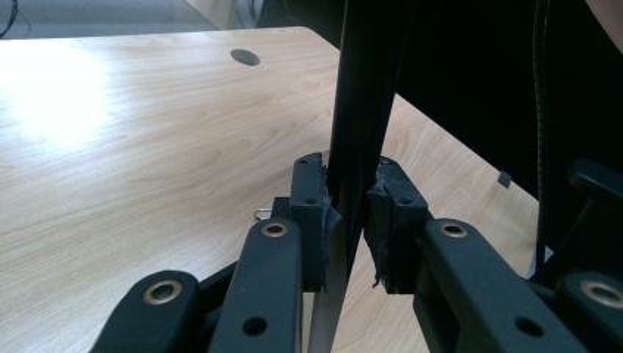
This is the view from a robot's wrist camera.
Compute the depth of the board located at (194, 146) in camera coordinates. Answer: 347 mm
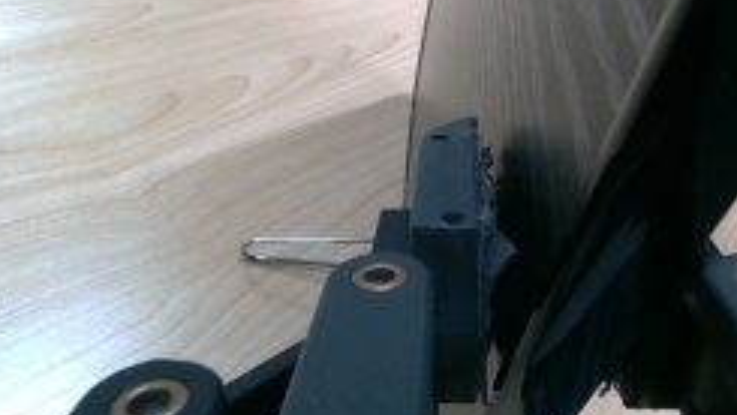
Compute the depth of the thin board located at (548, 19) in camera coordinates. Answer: 90 mm
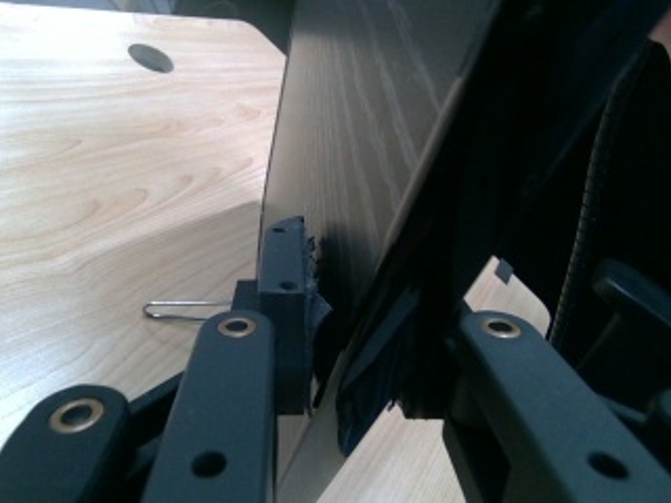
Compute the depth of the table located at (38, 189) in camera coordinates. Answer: 290 mm
